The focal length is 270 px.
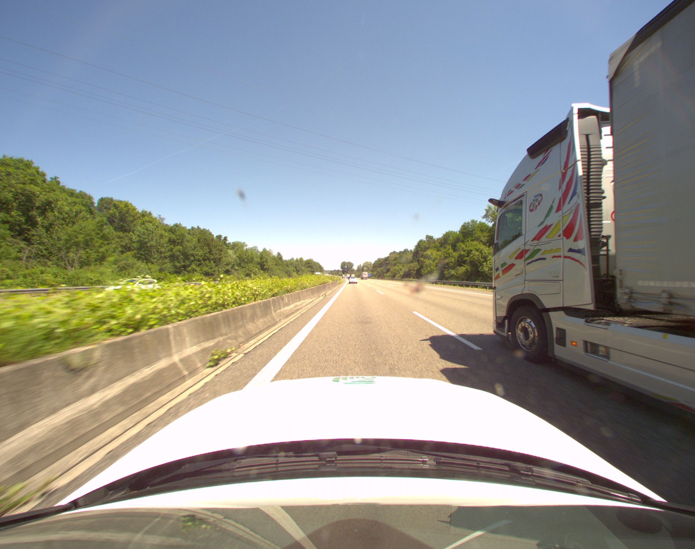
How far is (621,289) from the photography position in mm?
3023

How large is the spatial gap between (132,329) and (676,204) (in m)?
6.53

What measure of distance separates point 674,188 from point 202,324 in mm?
6570

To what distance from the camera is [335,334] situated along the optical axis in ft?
23.9

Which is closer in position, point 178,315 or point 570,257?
point 570,257

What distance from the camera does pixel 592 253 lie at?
133 inches

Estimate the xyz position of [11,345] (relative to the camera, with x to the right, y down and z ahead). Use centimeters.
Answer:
(-287, 60, 234)

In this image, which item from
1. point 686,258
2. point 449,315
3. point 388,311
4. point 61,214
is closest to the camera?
point 686,258

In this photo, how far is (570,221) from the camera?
3.74 metres

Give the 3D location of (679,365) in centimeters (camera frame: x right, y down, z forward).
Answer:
(303, 82, 245)

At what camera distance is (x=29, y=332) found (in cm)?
257

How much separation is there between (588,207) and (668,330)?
5.34ft

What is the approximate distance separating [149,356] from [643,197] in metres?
6.12

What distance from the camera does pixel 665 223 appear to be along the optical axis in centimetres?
277

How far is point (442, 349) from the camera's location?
554 centimetres

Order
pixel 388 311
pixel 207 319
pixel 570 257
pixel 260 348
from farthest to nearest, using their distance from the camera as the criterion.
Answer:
pixel 388 311 → pixel 260 348 → pixel 207 319 → pixel 570 257

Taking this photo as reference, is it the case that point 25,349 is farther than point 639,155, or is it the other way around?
point 639,155

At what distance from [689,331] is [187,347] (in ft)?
20.6

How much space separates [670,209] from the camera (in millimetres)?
2813

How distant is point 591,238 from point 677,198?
0.92 metres

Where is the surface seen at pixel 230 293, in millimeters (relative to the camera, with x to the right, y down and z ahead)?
(-2915, 478, 6720)

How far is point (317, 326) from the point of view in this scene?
8355 millimetres

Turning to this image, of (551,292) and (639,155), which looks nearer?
(639,155)
